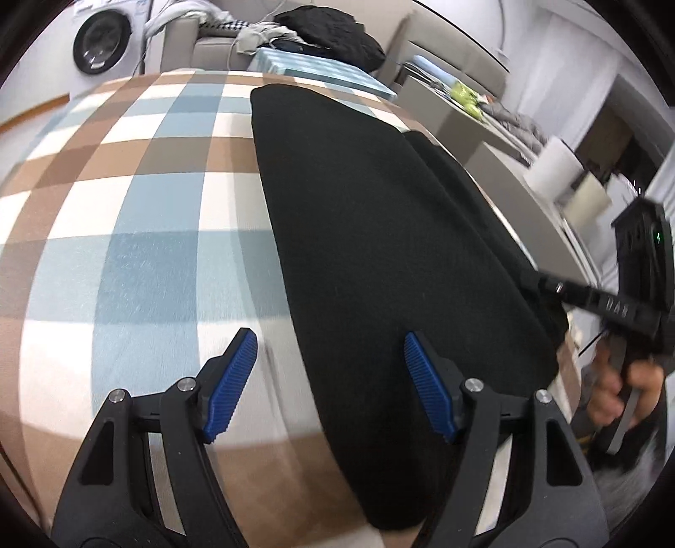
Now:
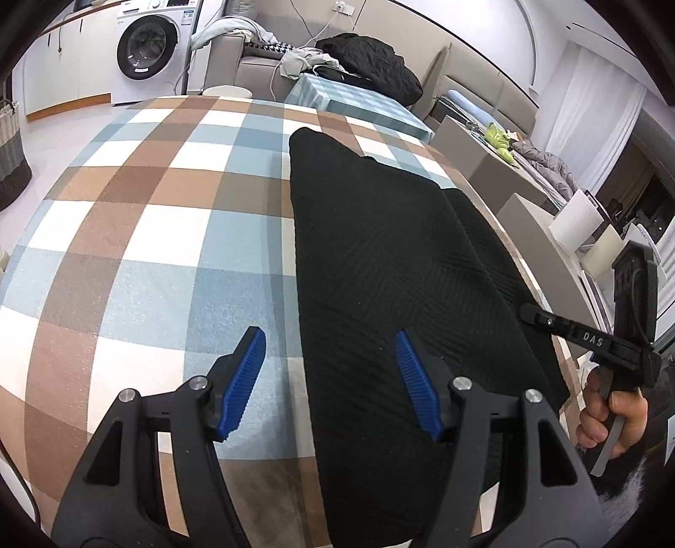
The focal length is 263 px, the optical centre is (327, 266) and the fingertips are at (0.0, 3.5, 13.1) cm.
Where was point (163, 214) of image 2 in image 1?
[98, 186]
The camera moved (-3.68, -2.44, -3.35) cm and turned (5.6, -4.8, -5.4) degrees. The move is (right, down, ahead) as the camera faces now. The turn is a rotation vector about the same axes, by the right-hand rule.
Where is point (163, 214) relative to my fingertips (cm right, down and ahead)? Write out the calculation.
Match in image 1: (98, 186)
Lens distortion: too large to triangulate
Depth ≈ 20.9 cm
Right of the camera ≈ -15.4 cm
Down from the camera ≈ -4.9 cm
From the fingertips = (right, down, depth) - fingertips = (-15.4, -4.9, 20.9) - (0.0, 3.5, 13.1) = (-15.4, -8.4, 7.8) cm
Between the fingers? no
